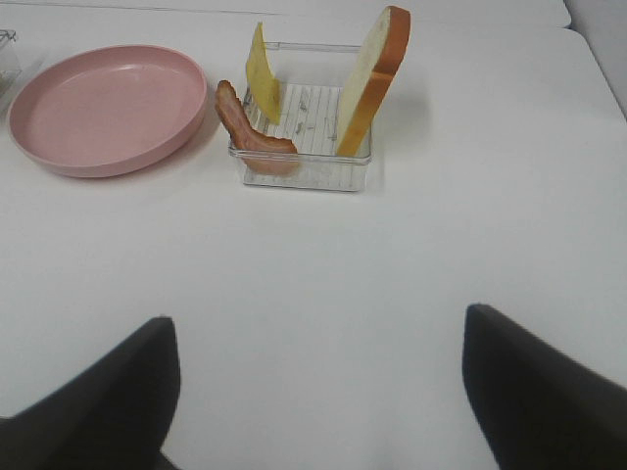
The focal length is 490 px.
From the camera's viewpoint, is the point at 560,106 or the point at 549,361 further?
the point at 560,106

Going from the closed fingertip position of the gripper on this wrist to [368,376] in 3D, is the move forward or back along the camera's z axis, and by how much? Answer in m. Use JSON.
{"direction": "forward", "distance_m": 0.238}

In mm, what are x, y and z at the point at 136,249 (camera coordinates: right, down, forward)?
(-157, 29, 436)

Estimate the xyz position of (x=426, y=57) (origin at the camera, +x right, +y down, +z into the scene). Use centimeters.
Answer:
(14.4, -20.3, 62.6)

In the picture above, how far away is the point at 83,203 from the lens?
1.545ft

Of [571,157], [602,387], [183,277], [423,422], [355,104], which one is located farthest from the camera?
[571,157]

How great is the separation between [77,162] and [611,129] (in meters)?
0.563

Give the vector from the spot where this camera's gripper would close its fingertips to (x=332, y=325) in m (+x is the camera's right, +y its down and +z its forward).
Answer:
(0.015, 0.054, 0.264)

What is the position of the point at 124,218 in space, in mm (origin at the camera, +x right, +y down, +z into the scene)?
(-176, 2, 458)

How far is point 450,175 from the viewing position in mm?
491

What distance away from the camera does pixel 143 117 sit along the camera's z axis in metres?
0.545

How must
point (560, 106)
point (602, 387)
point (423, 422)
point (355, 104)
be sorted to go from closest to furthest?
1. point (602, 387)
2. point (423, 422)
3. point (355, 104)
4. point (560, 106)

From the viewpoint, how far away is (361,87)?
1.484 feet

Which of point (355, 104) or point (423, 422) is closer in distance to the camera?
point (423, 422)

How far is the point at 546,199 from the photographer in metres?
0.469

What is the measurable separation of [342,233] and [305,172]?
2.72 inches

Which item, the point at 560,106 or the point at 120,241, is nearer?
the point at 120,241

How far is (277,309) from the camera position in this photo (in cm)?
39.4

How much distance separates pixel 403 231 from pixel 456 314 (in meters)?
0.091

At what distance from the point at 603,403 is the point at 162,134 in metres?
0.508

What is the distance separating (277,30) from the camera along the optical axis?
66.9 cm

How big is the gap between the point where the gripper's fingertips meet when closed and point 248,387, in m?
0.255

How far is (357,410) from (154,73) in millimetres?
453

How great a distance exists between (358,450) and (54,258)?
300 millimetres

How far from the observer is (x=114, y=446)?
0.084 m

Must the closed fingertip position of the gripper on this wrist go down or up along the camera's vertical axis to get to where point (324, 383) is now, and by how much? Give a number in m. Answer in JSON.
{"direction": "down", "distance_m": 0.089}

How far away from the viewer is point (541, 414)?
0.086 meters
